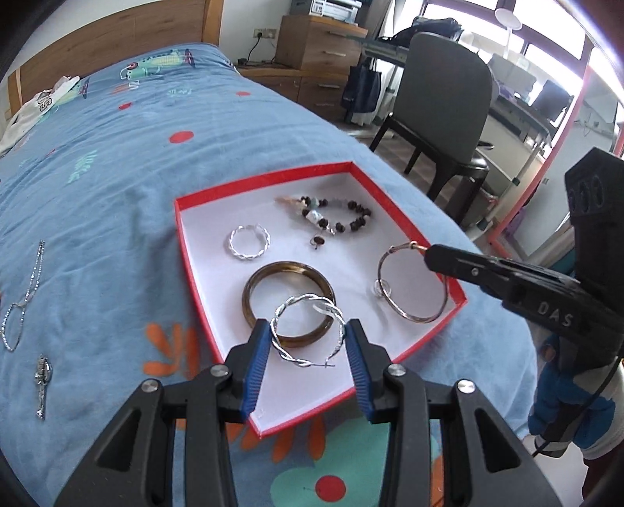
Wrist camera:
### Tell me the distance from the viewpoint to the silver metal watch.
No silver metal watch in view, so I can't say.

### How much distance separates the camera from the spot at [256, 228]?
That's 23.4 cm.

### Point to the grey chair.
[445, 98]

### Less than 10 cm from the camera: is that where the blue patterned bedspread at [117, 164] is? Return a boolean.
False

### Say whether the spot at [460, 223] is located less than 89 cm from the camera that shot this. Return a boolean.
False

